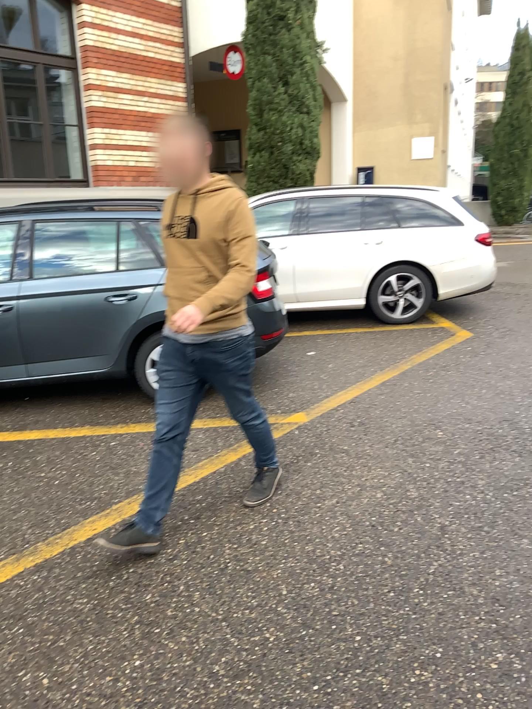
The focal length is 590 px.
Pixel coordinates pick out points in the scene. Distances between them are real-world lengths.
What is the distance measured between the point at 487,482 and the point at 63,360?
2.91 meters

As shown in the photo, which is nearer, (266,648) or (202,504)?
(266,648)

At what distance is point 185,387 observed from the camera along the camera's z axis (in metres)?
2.66

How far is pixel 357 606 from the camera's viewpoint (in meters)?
2.28

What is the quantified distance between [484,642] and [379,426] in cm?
188

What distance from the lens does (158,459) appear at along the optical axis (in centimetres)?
263

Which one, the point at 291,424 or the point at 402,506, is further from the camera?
the point at 291,424

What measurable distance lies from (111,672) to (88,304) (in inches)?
104

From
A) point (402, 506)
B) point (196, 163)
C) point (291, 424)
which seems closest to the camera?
point (196, 163)

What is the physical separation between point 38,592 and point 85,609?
0.80ft

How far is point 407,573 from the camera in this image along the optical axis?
245cm

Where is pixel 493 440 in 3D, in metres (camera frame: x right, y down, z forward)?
(1.39, 0.57, 3.59)

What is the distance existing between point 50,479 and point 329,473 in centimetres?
158

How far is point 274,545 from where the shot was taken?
8.77 ft

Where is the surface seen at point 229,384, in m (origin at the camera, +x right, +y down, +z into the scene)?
(-0.16, 0.17, 2.69)

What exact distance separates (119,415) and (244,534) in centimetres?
180

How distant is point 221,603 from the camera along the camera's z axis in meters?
2.31

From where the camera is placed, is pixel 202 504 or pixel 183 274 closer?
pixel 183 274

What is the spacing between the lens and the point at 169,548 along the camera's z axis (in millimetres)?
2664

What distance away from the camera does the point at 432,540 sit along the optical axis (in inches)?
105

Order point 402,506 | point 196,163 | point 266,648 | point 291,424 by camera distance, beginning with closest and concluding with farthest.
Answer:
point 266,648
point 196,163
point 402,506
point 291,424

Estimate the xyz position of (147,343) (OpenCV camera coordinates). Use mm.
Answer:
(-856, -24, 4277)

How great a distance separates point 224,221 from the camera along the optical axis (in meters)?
2.44
